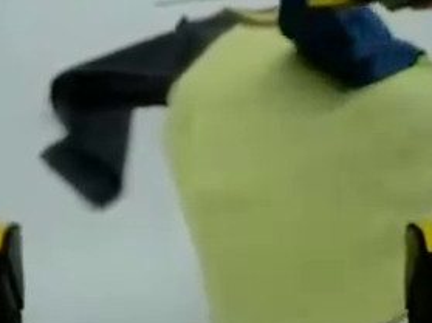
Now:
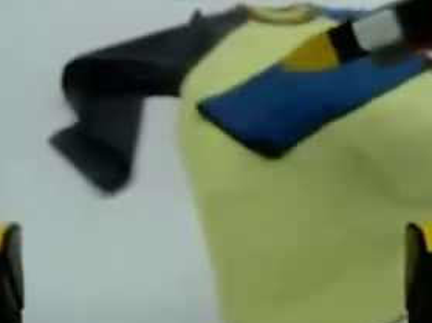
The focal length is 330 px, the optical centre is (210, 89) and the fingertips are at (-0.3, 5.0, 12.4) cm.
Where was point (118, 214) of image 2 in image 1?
[109, 225]
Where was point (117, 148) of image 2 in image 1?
[107, 160]
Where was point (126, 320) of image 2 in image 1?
out of view
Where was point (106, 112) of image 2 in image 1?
[95, 124]
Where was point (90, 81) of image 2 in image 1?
[77, 94]
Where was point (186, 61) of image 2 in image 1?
[174, 68]
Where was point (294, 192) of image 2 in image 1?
[287, 196]
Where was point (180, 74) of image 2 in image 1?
[168, 83]
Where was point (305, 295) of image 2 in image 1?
[299, 299]
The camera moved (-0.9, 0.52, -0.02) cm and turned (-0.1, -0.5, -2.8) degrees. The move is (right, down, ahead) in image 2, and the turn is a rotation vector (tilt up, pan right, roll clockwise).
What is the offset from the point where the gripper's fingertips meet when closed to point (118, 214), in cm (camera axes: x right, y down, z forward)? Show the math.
Match in image 1: (109, 225)
Lens distortion: too large to triangulate
Depth ≈ 21.2 cm
Right of the camera ≈ -6.4 cm
Down from the camera ≈ 8.7 cm
Offset = (right, down, depth) − fingertips = (-6.4, 8.7, 21.2) − (-0.3, 5.0, 12.4) = (-6.1, 3.7, 8.8) cm
If I closed now, would that point be between the fingertips? no
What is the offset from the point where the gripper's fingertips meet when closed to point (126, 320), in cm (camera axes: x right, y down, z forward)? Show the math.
Match in image 1: out of view, so can't triangulate
Depth ≈ 15.0 cm
Right of the camera ≈ -4.8 cm
Down from the camera ≈ 13.3 cm
Offset = (right, down, depth) − fingertips = (-4.8, 13.3, 15.0) − (-0.3, 5.0, 12.4) = (-4.5, 8.3, 2.6) cm
If I closed now, would that point be between the fingertips? no
